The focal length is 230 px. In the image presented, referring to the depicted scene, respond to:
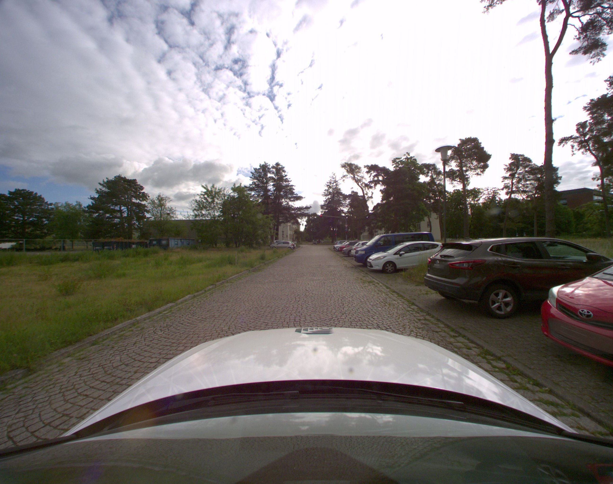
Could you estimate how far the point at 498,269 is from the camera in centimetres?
457

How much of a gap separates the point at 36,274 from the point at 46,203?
8361cm

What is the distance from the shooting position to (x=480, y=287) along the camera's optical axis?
4571 millimetres

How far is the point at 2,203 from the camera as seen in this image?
57.1 metres

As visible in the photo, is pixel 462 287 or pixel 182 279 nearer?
pixel 462 287

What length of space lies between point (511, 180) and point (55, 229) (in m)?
122

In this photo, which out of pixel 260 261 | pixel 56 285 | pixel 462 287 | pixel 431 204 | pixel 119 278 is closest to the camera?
pixel 462 287

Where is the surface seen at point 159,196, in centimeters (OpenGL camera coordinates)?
(-4187, 1212, -6358)

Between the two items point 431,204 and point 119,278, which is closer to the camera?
point 119,278

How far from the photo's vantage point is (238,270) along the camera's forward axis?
11.7m

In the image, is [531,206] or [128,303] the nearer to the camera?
[128,303]

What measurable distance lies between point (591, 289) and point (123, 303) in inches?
317

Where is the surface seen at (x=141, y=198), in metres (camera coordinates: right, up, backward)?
(-45.73, 11.30, -61.75)

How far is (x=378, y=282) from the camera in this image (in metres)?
8.61

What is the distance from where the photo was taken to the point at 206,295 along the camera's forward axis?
7035 mm

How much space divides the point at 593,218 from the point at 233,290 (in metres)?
115

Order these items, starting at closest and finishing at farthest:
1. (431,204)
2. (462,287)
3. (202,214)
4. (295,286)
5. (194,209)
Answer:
(462,287)
(295,286)
(194,209)
(202,214)
(431,204)

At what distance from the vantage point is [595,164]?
107ft

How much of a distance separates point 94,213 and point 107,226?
474 cm

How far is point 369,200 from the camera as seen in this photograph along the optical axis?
178ft

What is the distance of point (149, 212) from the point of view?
64209mm

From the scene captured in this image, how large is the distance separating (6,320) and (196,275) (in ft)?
17.6

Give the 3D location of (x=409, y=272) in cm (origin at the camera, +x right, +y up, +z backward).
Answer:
(416, -132, -967)
